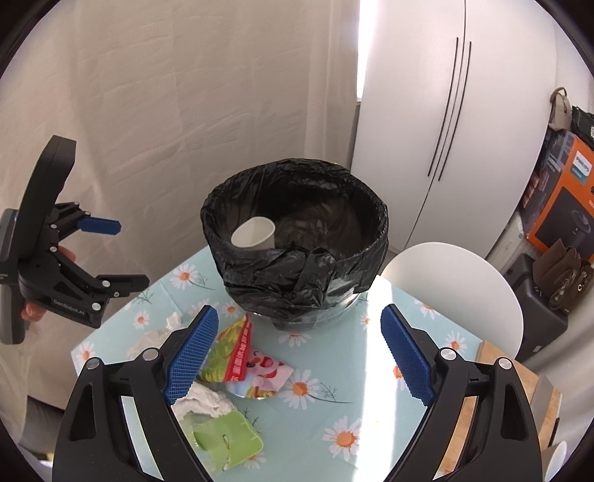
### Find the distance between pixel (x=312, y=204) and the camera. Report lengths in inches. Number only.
16.7

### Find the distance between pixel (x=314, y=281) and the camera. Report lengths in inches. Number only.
7.9

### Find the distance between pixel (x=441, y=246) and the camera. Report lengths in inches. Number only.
16.3

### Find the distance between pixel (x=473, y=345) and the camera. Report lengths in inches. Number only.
12.1

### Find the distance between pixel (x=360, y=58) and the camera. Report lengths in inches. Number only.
33.9

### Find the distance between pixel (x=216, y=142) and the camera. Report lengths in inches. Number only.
23.0

